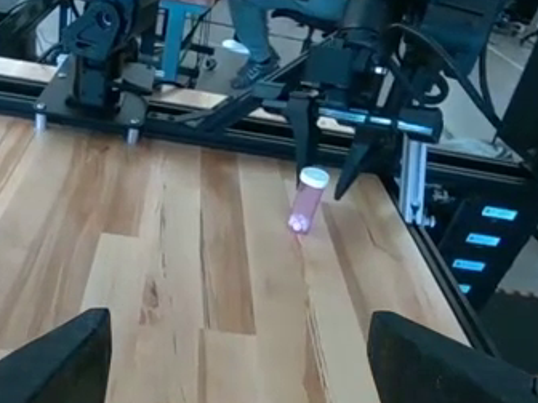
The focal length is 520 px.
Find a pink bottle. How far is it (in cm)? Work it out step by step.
Position in the image: (313, 186)
Opposite edges: (296, 232), (317, 169)
Apparent size = √((317 − 296)² + (232 − 169)²) = 66 px
Actual size ≈ 6.6 cm
Depth = focal length × actual size ÷ apparent size = 520 × 6.6 ÷ 66 = 52.0 cm
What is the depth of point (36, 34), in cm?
213.9
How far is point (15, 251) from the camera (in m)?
0.42
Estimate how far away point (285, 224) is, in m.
0.52
